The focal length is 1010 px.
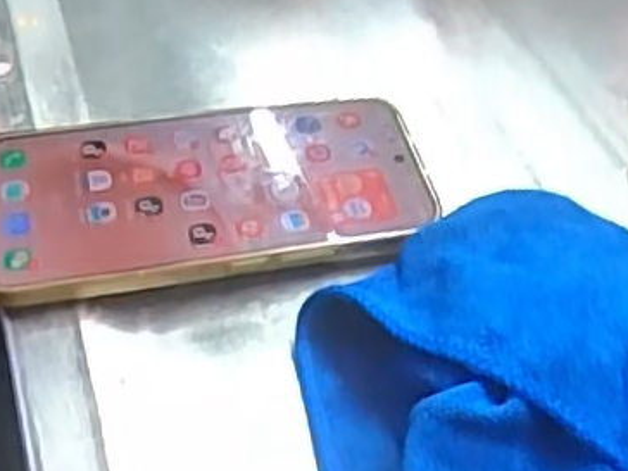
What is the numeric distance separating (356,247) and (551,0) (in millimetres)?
184

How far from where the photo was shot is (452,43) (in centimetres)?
43.6

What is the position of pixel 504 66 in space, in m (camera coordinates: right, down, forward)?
(0.081, -0.072, 0.429)

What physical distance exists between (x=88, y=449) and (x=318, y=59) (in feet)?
0.669

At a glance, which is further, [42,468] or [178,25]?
[178,25]

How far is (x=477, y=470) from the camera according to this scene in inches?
10.89

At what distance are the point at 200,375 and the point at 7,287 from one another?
6.8 cm

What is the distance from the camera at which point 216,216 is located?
35.0 cm

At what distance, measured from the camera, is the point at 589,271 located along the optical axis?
299mm

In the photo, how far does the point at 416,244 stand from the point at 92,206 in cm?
11.1

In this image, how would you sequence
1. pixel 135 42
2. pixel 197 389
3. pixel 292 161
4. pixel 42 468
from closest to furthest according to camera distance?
pixel 42 468 < pixel 197 389 < pixel 292 161 < pixel 135 42

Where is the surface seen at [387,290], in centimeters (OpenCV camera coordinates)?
(2.4, 1.8, 33.5)

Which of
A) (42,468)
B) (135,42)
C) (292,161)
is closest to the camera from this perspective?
(42,468)

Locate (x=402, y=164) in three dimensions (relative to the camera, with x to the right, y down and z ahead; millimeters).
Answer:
(33, -26, 371)

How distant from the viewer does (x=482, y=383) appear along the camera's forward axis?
281 millimetres

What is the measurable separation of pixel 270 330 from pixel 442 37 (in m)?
0.170

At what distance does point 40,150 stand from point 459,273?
0.524 ft

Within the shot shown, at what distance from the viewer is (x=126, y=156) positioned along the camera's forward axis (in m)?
0.366

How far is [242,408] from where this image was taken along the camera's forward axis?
1.105 feet

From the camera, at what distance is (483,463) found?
277mm

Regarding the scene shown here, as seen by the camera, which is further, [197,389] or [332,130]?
[332,130]

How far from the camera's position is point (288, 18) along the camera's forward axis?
18.30 inches

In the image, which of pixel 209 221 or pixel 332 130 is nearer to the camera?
pixel 209 221
